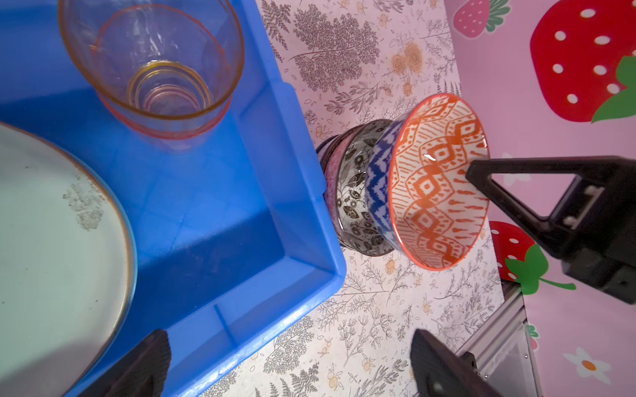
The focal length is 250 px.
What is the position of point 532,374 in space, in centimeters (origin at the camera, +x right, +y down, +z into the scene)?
(48.0, 37.0, 61.8)

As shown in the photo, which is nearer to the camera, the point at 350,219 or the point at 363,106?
the point at 350,219

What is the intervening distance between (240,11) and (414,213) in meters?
0.213

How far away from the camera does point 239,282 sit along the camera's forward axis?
26.2 cm

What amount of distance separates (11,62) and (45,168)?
6.4 cm

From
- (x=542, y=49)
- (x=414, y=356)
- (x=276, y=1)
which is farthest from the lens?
(x=542, y=49)

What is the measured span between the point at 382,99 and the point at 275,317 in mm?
332

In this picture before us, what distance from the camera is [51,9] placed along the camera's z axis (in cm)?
12.5

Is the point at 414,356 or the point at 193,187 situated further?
the point at 193,187

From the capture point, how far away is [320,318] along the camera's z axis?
1.061ft

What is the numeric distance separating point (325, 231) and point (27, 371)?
0.231 m

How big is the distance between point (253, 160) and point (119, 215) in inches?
5.21

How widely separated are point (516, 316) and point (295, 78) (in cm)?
64.7

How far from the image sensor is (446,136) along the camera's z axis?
22.4cm

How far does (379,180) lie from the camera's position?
0.560 feet

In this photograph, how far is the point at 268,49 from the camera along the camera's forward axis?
19.1cm

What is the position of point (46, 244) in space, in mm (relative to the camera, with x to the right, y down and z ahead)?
(-197, 31, 161)

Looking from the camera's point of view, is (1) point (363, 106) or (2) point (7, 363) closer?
(2) point (7, 363)

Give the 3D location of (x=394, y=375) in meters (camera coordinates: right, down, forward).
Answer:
(0.112, 0.249, 0.390)

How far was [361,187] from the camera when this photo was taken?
0.200 m

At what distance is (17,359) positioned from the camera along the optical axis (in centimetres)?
14.9

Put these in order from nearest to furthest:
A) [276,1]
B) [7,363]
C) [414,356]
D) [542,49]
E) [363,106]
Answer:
[414,356] < [7,363] < [276,1] < [363,106] < [542,49]

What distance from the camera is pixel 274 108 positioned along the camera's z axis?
7.89 inches
